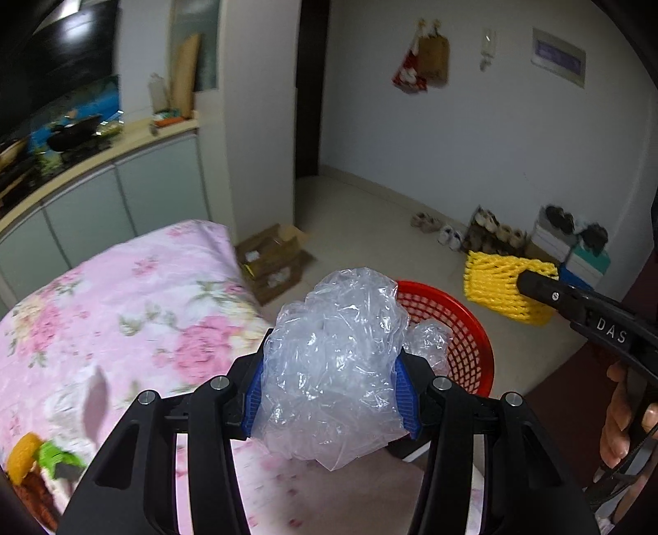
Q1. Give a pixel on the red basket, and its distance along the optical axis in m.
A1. x=473, y=325, 0.29 m

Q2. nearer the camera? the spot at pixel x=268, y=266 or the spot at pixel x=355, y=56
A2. spot at pixel x=268, y=266

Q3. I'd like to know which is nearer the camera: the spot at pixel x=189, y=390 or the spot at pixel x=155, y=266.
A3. spot at pixel x=189, y=390

